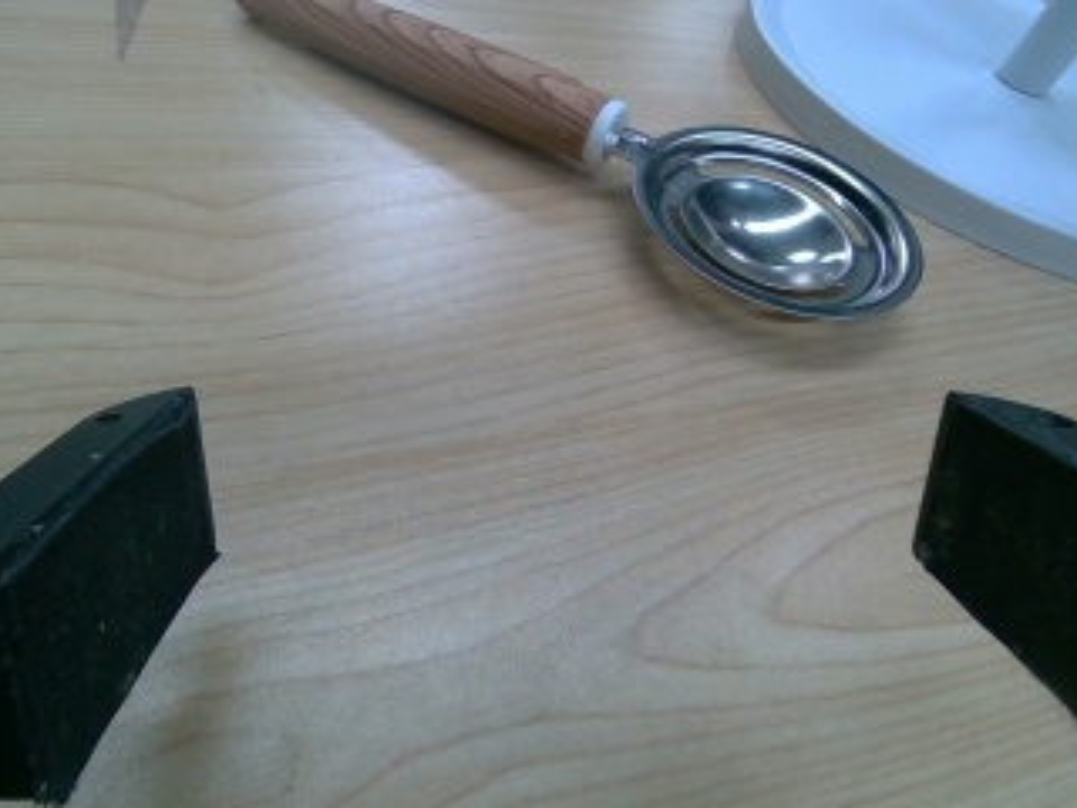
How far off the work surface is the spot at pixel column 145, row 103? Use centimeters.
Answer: Relative to the work surface, the height of the spot at pixel column 145, row 103 is 0.0 cm.
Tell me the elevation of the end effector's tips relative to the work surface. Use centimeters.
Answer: To bring its tips level with the work surface, the hand must descend 2.0 cm.
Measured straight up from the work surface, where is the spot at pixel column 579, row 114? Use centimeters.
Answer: Measured up from the work surface, the spot at pixel column 579, row 114 is at 1.8 cm.
